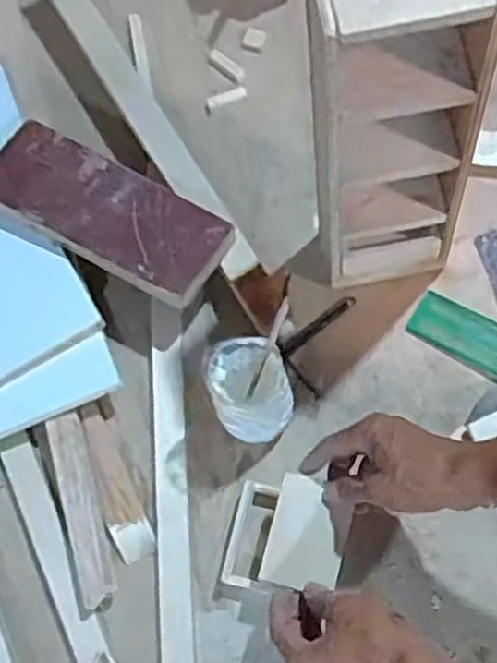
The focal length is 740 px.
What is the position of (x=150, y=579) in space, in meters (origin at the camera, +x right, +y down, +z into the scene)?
(-0.085, 0.218, 0.624)

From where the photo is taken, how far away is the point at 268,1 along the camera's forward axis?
877 millimetres

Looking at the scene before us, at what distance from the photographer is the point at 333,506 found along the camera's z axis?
567mm

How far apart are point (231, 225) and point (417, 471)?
30.7 cm

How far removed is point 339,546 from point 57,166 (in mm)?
424

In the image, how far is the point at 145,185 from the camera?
729 millimetres

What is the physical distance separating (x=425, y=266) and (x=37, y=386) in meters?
0.371

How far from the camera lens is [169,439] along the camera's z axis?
26.02 inches

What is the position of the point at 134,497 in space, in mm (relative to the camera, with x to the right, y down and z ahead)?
(-100, 151, 655)

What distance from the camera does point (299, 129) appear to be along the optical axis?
31.59 inches

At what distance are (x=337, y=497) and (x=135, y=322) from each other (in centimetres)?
26.8

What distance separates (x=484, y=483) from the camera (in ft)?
1.537

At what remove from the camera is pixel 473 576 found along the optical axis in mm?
588

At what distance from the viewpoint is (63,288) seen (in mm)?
705

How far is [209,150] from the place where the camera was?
0.788 meters

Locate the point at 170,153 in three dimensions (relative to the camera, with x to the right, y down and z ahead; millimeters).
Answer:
(-67, -155, 757)
